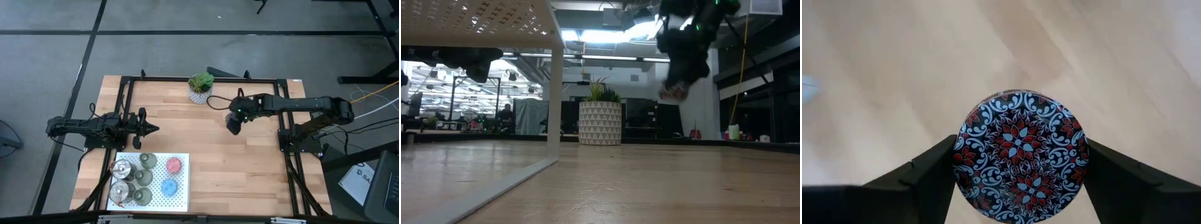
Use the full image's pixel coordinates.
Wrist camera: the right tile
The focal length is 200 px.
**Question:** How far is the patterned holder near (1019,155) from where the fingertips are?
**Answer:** 1.9 cm.

